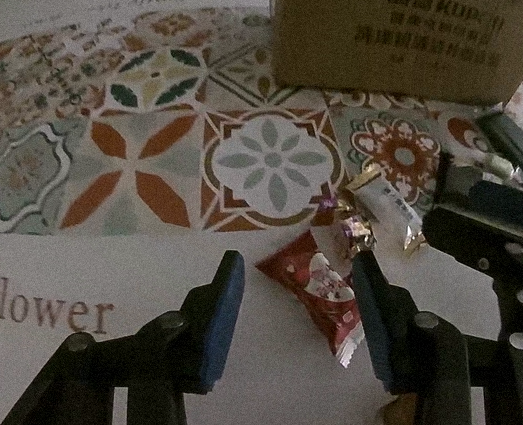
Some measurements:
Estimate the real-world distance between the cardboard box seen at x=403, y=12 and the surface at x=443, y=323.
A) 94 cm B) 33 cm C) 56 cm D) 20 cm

D

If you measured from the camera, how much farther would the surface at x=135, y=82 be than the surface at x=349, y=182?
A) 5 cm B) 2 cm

A

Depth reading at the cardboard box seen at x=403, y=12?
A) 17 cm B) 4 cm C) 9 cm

A

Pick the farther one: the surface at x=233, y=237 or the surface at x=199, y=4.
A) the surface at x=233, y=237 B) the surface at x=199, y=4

B

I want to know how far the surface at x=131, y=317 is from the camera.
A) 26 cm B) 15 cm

B

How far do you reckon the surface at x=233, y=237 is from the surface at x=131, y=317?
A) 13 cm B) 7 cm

B

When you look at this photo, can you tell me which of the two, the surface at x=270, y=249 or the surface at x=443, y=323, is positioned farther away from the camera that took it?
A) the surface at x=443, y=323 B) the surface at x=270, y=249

B

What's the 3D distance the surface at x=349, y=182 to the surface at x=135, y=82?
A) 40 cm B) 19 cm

B

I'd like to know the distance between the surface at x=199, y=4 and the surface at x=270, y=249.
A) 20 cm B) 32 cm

B

